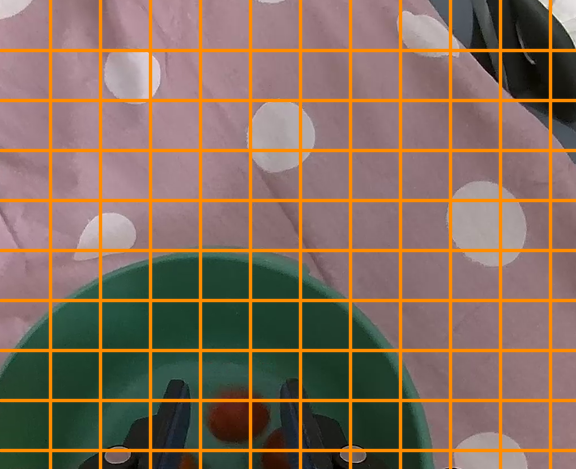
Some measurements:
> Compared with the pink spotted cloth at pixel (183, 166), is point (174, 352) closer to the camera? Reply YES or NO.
YES
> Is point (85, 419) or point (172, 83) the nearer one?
Point (85, 419)
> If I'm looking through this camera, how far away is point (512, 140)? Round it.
10 inches
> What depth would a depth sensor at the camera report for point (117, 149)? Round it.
13 inches
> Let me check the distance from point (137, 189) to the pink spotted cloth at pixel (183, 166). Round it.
2 inches
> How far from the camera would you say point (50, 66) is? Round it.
10 inches
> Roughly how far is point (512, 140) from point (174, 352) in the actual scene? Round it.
12 inches
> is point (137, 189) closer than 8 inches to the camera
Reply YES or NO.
NO
